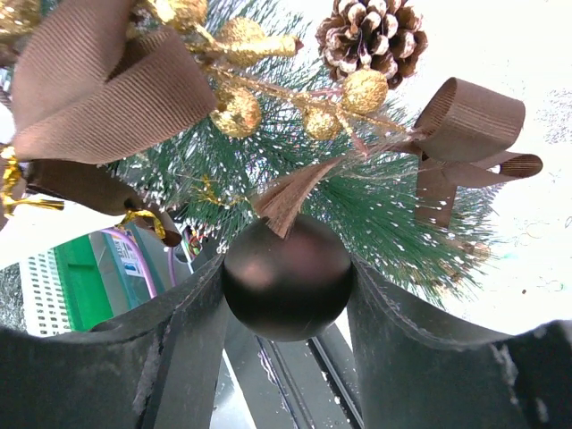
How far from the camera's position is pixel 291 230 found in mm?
124

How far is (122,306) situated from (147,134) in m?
0.463

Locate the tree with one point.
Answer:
(375, 197)

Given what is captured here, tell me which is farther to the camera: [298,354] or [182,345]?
[298,354]

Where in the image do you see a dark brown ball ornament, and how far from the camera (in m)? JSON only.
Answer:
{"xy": [286, 278], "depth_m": 0.118}

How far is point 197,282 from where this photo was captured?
0.107 m

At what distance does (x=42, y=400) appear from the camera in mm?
42

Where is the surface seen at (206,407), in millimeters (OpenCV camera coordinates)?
(-25, 57, 104)

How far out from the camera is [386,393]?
8.4 centimetres

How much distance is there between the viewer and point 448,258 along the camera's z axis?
19.1cm

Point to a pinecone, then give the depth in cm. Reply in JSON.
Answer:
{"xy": [374, 30], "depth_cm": 11.2}

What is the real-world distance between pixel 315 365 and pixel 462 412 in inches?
13.70

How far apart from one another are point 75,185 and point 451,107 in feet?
0.390

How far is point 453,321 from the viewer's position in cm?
7.6

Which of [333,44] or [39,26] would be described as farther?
[333,44]

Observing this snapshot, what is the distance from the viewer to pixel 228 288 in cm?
12.6

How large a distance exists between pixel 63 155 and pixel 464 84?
4.16 inches

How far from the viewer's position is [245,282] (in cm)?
12.1

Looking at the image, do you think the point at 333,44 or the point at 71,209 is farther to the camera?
the point at 71,209

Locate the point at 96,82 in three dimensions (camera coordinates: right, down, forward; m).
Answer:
(-0.043, -0.030, 0.077)
